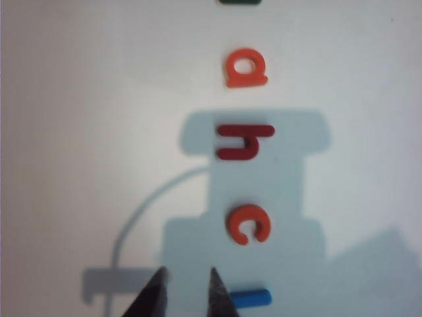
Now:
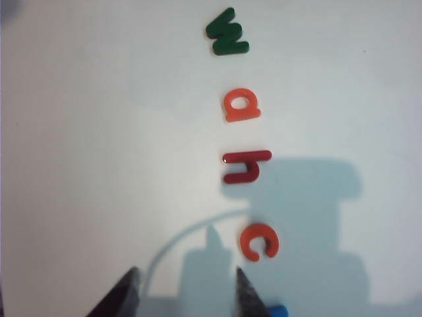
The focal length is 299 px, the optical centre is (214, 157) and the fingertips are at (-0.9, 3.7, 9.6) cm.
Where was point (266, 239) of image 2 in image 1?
[258, 222]
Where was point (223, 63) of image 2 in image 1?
[229, 14]
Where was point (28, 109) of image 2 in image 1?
out of view
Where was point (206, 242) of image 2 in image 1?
[190, 214]
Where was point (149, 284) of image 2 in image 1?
[119, 254]
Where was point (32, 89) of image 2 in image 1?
out of view
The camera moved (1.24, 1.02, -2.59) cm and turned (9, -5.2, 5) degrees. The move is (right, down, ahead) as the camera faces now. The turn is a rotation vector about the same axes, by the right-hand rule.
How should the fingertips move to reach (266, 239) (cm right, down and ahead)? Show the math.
Same point in image 1: (258, 222)
Lens distortion: small
Corrected for the turn = (258, 222) rotated by (-9, 5.2, -5) degrees = (297, 269)
Shift in x = 297 − 266 = 31 px
Pixels from centre = 297 − 214 = 83 px
Depth = (focal length × move right − pixels from centre × move ahead) ÷ shift = (299 × 1.24 − 83 × (-2.59)) ÷ 31 = (370.76 − (-214.97)) ÷ 31 = 585.73 ÷ 31 = 18.9 cm
Right of the camera = (x − centre x) × depth ÷ focal length = (266 − 214) × 18.9 ÷ 299 = 3.3 cm
Down from the camera = (y − centre y) × depth ÷ focal length = (239 − 157) × 18.9 ÷ 299 = 5.2 cm
Offset = (right, down, depth) − fingertips = (3.3, 5.2, 18.9) − (-0.9, 3.7, 9.6) = (4.2, 1.5, 9.3) cm
Is that point where the fingertips would close? no
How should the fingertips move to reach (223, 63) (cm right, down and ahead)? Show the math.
Same point in image 1: (229, 14)
Lens distortion: small
Corrected for the turn = (229, 14) rotated by (-9, 5.2, -5) degrees = (245, 65)
Shift in x = 245 − 223 = 22 px
Pixels from centre = 245 − 214 = 31 px
Depth = (focal length × move right − pixels from centre × move ahead) ÷ shift = (299 × 1.24 − 31 × (-2.59)) ÷ 22 = (370.76 − (-80.29)) ÷ 22 = 451.05 ÷ 22 = 20.5 cm
Right of the camera = (x − centre x) × depth ÷ focal length = (223 − 214) × 20.5 ÷ 299 = 0.6 cm
Down from the camera = (y − centre y) × depth ÷ focal length = (63 − 157) × 20.5 ÷ 299 = -6.4 cm
Offset = (right, down, depth) − fingertips = (0.6, -6.4, 20.5) − (-0.9, 3.7, 9.6) = (1.5, -10.1, 10.9) cm
Is that point where the fingertips would close? no
